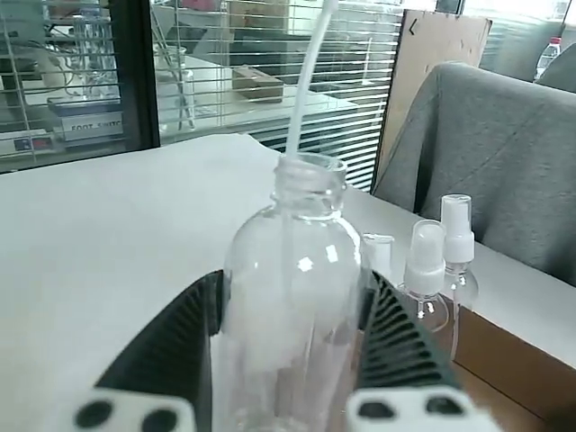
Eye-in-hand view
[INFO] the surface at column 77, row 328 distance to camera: 12.9 inches
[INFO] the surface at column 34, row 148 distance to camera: 25.3 inches
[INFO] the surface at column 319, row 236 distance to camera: 4.7 inches
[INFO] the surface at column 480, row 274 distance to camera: 17.8 inches
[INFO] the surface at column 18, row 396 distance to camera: 10.7 inches
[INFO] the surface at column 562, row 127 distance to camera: 15.8 inches
